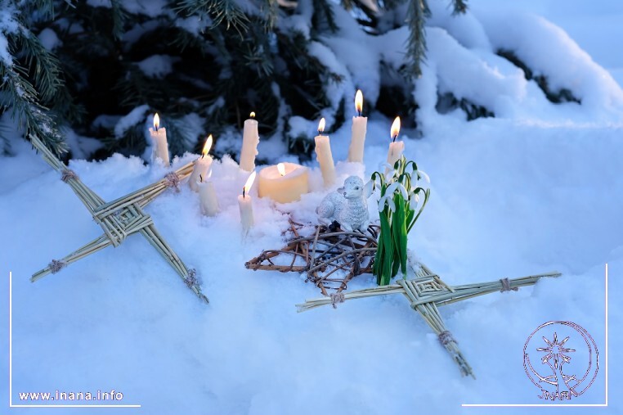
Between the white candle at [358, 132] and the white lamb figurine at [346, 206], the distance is 14.3 centimetres.
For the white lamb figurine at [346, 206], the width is 6.4 centimetres.
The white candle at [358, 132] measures 1.8 centimetres across.
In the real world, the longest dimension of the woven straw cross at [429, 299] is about 29.2 centimetres.
